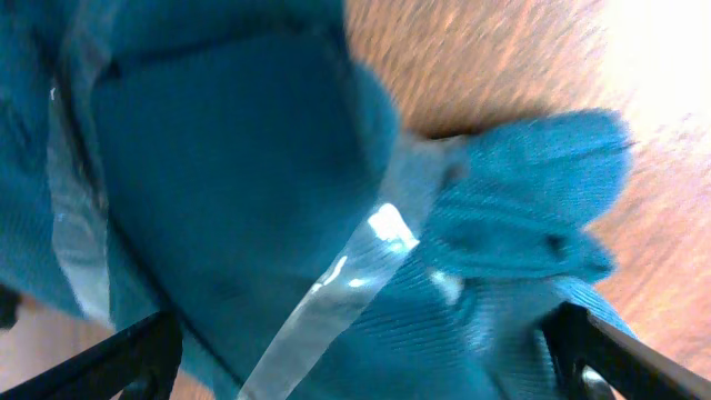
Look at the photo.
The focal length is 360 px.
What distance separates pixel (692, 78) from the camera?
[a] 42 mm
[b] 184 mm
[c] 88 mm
c
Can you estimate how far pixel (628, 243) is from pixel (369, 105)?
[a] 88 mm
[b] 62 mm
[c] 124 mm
a
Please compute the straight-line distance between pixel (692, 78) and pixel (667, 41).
11 mm.
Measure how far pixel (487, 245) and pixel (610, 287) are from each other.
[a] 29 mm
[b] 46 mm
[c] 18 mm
b
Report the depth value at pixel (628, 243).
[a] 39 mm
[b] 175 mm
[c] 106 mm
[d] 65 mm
c
